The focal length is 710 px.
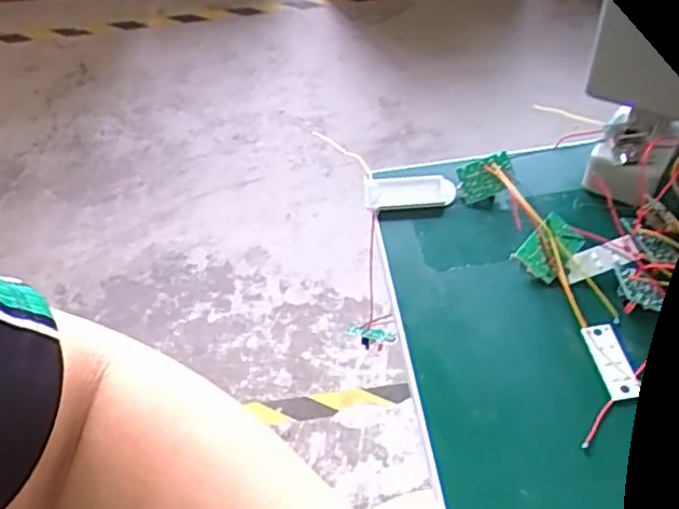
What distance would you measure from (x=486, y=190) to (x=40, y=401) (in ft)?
0.974

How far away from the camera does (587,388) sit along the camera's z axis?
0.368 meters

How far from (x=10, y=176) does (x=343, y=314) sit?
891mm

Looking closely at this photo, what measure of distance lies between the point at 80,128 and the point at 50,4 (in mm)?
613

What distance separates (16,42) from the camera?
203.8 centimetres

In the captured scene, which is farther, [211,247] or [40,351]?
[211,247]

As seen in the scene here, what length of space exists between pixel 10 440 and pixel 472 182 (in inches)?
12.15

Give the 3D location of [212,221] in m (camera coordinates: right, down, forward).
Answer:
(-0.267, -0.069, 1.490)

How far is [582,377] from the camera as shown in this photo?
37.3 cm

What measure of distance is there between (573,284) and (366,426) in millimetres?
802

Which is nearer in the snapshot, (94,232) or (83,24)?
(94,232)

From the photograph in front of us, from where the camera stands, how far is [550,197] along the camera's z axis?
1.508 feet

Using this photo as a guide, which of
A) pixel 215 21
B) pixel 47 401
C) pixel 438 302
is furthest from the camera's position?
pixel 215 21

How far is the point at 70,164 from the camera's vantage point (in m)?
1.677

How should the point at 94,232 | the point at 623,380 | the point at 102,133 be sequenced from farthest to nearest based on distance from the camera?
the point at 102,133 → the point at 94,232 → the point at 623,380

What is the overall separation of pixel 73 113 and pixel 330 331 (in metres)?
0.922

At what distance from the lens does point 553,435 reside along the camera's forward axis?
13.79 inches

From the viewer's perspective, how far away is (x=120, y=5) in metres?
2.161

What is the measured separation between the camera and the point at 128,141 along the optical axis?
169.9 centimetres

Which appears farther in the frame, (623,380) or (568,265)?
(568,265)

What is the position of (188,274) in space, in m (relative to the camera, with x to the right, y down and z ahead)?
(-0.304, 0.040, 1.416)

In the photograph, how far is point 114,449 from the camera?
0.275m

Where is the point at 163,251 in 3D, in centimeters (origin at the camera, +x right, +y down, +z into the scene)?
(-36.5, -0.6, 146.2)
